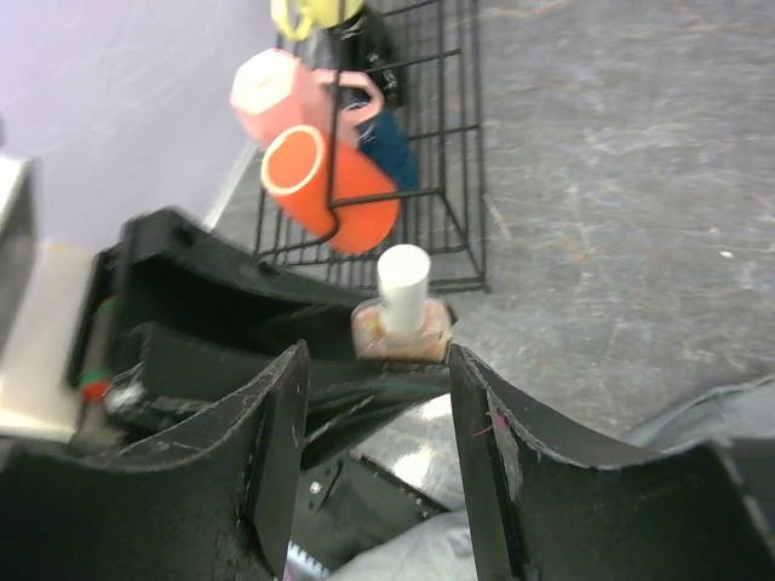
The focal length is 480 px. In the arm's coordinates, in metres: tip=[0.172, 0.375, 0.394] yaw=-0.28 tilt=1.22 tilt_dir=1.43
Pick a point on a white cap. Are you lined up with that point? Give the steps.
White cap: at (405, 263)
Spot straight below the gripper: (406, 371)
Offset right in the image ≈ 0.011 m
Offset up in the image ≈ 0.027 m
Image right, in the arm's axes = (cos(yaw), sin(yaw)) = (cos(-0.28), sin(-0.28)) = (0.961, -0.276)
Image up, in the arm's axes = (-sin(yaw), cos(yaw)) = (0.276, 0.961)
Move = offset right * image right + offset up * image up = 0.011 * (0.961, -0.276) + 0.027 * (0.276, 0.961) = (0.018, 0.023) m
Target = tip + move = (0.172, 0.375) + (0.018, 0.023) = (0.190, 0.398) m
Length of the move = sqrt(0.018^2 + 0.023^2) = 0.029 m
Lined up (within 0.02 m)? 0.029 >= 0.02, so no
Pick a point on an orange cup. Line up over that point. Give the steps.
Orange cup: at (294, 166)
Spot straight below the gripper: (406, 371)
Offset right in the image ≈ -0.116 m
Offset up in the image ≈ 0.176 m
Image right, in the arm's axes = (cos(yaw), sin(yaw)) = (cos(-0.28), sin(-0.28)) = (0.961, -0.276)
Image up, in the arm's axes = (-sin(yaw), cos(yaw)) = (0.276, 0.961)
Move = offset right * image right + offset up * image up = -0.116 * (0.961, -0.276) + 0.176 * (0.276, 0.961) = (-0.063, 0.201) m
Target = tip + move = (0.172, 0.375) + (-0.063, 0.201) = (0.109, 0.576) m
Length of the move = sqrt((-0.063)^2 + 0.201^2) = 0.211 m
Lined up already (within 0.02 m)? 0.211 >= 0.02, so no
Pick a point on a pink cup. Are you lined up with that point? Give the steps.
Pink cup: at (279, 93)
Spot straight below the gripper: (406, 371)
Offset right in the image ≈ -0.131 m
Offset up in the image ≈ 0.242 m
Image right, in the arm's axes = (cos(yaw), sin(yaw)) = (cos(-0.28), sin(-0.28)) = (0.961, -0.276)
Image up, in the arm's axes = (-sin(yaw), cos(yaw)) = (0.276, 0.961)
Move = offset right * image right + offset up * image up = -0.131 * (0.961, -0.276) + 0.242 * (0.276, 0.961) = (-0.059, 0.269) m
Target = tip + move = (0.172, 0.375) + (-0.059, 0.269) = (0.113, 0.644) m
Length of the move = sqrt((-0.059)^2 + 0.269^2) = 0.275 m
Lined up (within 0.02 m)? 0.275 >= 0.02, so no
